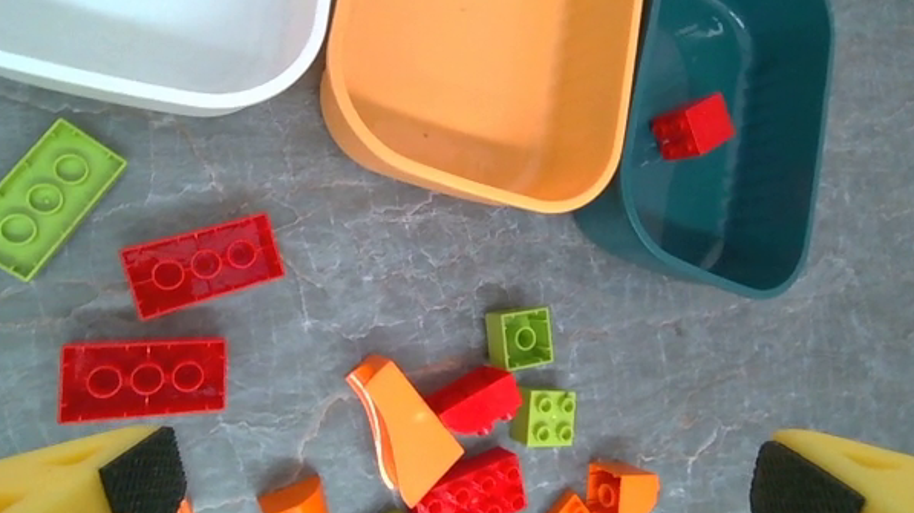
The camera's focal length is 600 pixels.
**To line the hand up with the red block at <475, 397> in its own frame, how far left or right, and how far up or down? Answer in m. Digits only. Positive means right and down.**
(0.004, 0.141)

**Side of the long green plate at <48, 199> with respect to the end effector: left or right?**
left

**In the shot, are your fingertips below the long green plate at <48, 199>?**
yes

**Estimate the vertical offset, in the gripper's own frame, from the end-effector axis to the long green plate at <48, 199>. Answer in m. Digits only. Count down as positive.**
0.025

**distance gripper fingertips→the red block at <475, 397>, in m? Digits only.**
0.225

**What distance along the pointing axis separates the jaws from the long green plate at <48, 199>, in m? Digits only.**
0.163

